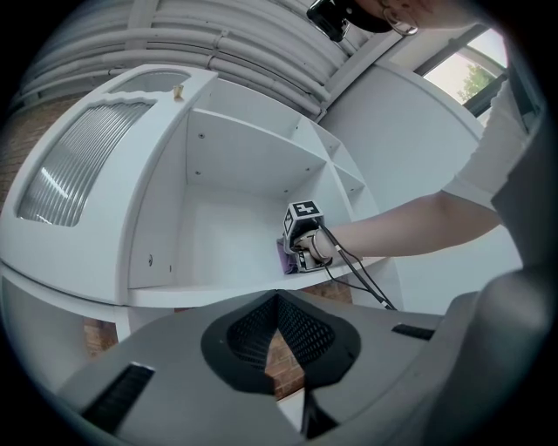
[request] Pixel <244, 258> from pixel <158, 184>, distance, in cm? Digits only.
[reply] 29.8
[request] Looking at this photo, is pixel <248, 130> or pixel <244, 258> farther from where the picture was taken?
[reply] pixel <244, 258>
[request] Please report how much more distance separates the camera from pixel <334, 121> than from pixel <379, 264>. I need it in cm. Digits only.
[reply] 57.3
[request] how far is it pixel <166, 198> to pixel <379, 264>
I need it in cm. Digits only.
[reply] 72.6
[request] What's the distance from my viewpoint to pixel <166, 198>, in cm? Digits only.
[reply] 19.7
